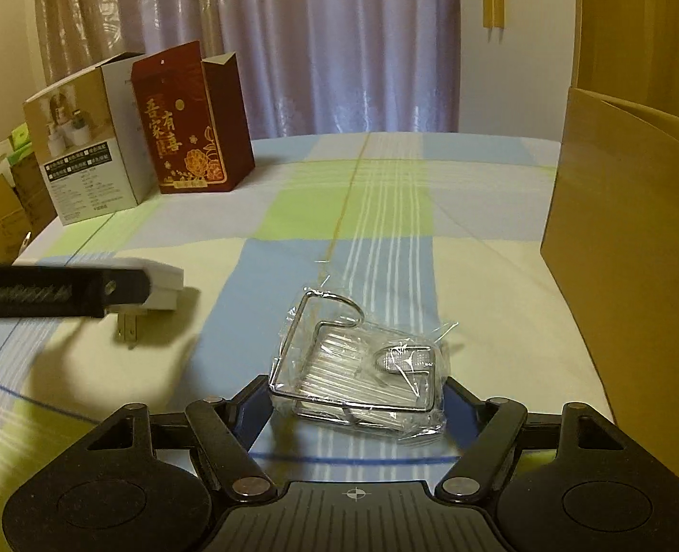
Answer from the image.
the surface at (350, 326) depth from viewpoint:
14.7 centimeters
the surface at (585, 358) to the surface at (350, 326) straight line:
13.5 centimeters
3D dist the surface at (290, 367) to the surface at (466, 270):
14.6 centimeters
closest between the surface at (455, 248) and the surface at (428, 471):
the surface at (428, 471)
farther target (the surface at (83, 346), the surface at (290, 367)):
the surface at (83, 346)
